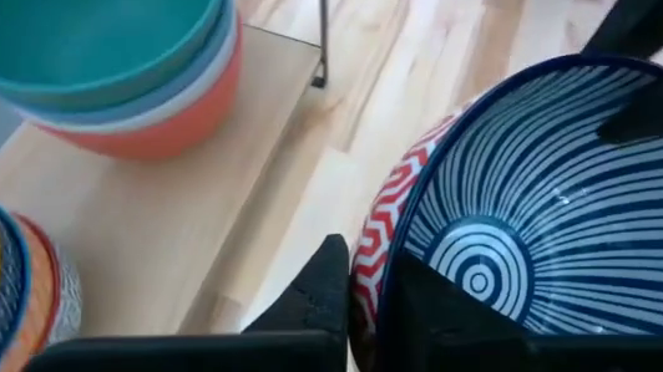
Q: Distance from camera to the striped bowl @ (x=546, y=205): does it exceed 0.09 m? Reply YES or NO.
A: YES
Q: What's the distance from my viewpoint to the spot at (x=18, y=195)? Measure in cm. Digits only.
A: 29.3
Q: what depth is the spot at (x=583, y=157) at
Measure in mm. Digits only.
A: 132
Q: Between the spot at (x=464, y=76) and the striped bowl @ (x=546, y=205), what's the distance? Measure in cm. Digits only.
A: 28.9
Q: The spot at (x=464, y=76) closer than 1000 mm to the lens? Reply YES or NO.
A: YES
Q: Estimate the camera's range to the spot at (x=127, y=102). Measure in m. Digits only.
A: 0.217
